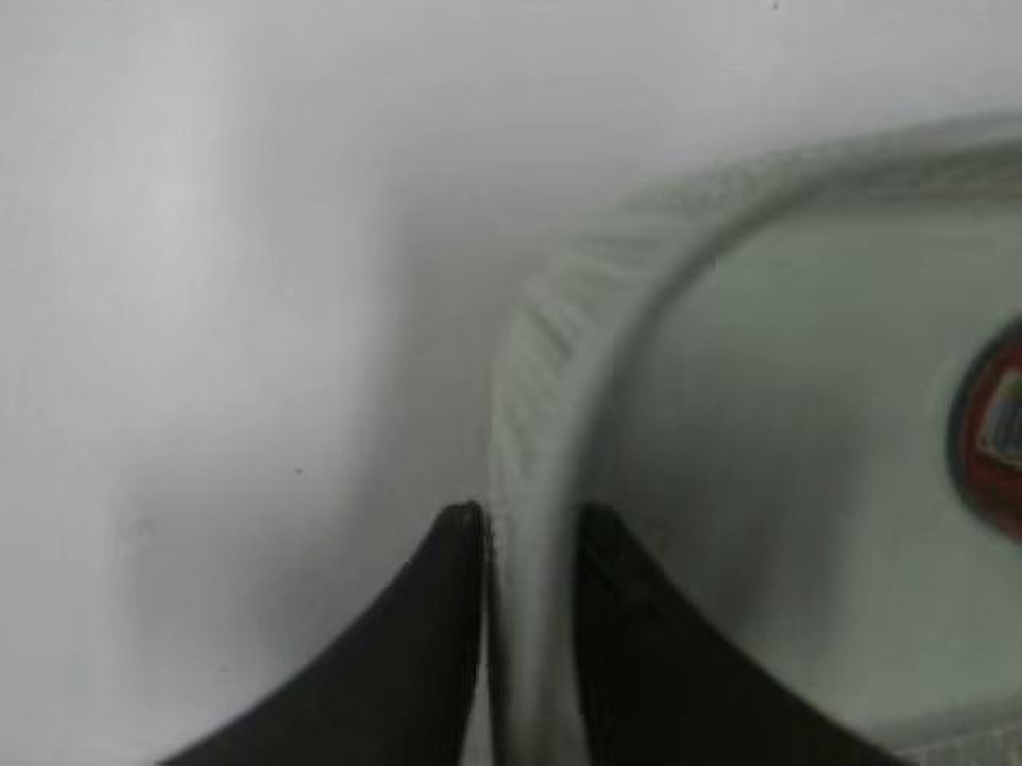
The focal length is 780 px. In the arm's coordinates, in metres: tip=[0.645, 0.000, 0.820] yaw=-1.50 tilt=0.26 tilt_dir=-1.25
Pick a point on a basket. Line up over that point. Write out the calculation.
Basket: pixel (543, 383)
Going straight down, the gripper lands at: (478, 464)
Gap right in the image ≈ 0.014 m
Gap up in the image ≈ 0.016 m
Image right, in the arm's axes = (cos(yaw), sin(yaw)) = (cos(-1.50), sin(-1.50)) = (0.071, -0.997)
Image up, in the arm's axes = (-sin(yaw), cos(yaw)) = (0.997, 0.071)
Move = gap right × image right + gap up × image up = 0.014 × (0.071, -0.997) + 0.016 × (0.997, 0.071) = (0.017, -0.013) m
Target = tip + move = (0.645, 0.000) + (0.017, -0.013) = (0.662, -0.013) m
Distance to move = √(0.017² + (-0.013)²) = 0.021 m
Lined up already (within 0.02 m)? 0.021 ≥ 0.02, so no
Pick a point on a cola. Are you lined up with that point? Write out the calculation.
Cola: pixel (994, 430)
Going straight down, the gripper lands at: (478, 464)
Gap right in the image ≈ 0.112 m
Gap up in the image ≈ 0.002 m
Image right, in the arm's axes = (cos(yaw), sin(yaw)) = (cos(-1.50), sin(-1.50)) = (0.071, -0.997)
Image up, in the arm's axes = (-sin(yaw), cos(yaw)) = (0.997, 0.071)
Move = gap right × image right + gap up × image up = 0.112 × (0.071, -0.997) + 0.002 × (0.997, 0.071) = (0.010, -0.112) m
Target = tip + move = (0.645, 0.000) + (0.010, -0.112) = (0.655, -0.112) m
Distance to move = √(0.010² + (-0.112)²) = 0.112 m
Lined up (within 0.02 m)? 0.112 ≥ 0.02, so no
